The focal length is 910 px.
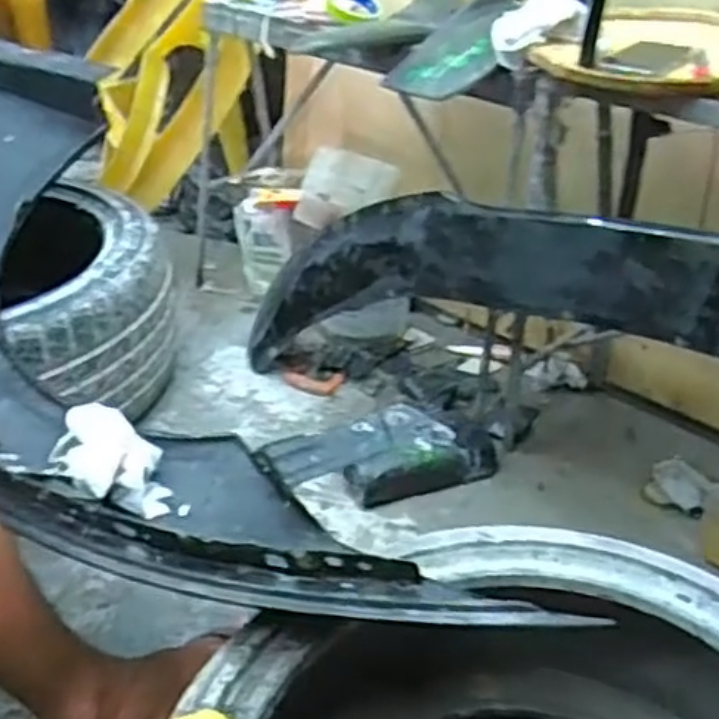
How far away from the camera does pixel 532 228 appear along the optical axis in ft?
3.544

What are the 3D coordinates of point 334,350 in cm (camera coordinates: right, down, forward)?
(-4.3, -1.5, 157.9)

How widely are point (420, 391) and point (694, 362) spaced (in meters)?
0.423

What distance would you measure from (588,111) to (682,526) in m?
0.551

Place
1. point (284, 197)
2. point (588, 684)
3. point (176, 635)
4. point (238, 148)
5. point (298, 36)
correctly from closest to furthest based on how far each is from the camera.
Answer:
point (588, 684)
point (176, 635)
point (298, 36)
point (284, 197)
point (238, 148)

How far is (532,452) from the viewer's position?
4.399ft

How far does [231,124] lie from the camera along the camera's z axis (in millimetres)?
1888

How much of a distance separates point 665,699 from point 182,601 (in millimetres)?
574

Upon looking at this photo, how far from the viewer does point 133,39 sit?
1.810 m

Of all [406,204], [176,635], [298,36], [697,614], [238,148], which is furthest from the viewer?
[238,148]

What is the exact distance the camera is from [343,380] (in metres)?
1.495

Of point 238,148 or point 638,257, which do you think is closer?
point 638,257

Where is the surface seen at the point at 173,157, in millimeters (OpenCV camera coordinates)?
(-354, -386, 1747)

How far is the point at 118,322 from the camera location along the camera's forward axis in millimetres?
1296

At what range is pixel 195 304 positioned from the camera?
5.591 feet

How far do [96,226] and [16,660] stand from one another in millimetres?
855

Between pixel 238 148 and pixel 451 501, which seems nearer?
pixel 451 501

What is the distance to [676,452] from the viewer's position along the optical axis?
1337mm

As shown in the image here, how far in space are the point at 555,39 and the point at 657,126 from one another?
10.15 inches

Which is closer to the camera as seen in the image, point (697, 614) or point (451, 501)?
point (697, 614)

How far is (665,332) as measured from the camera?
981 millimetres

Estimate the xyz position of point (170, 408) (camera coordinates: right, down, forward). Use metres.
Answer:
(-0.300, 0.077, 1.457)

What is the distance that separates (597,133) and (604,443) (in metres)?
0.469
